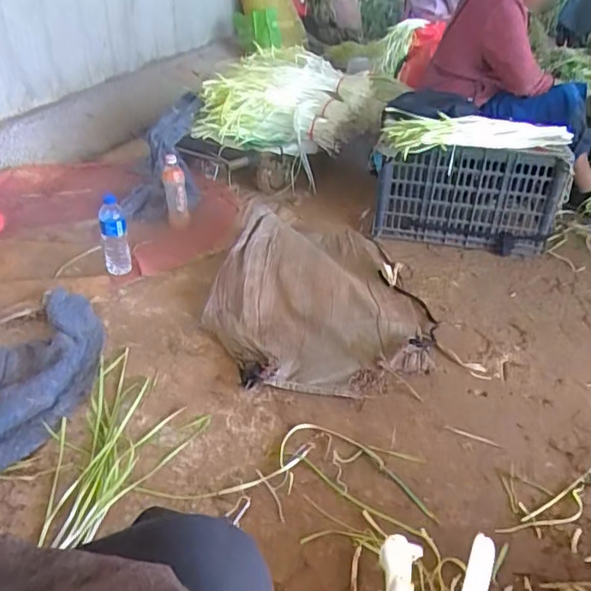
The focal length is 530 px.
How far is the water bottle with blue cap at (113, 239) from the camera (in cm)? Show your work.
Endpoints: (107, 194), (120, 276)
True size ≈ 21.2 cm
Size in the image = √((120 − 107)² + (276 − 194)²) = 83 px
Depth = focal length × true size / size in the image = 530 × 21.2 / 83 = 135.4 cm
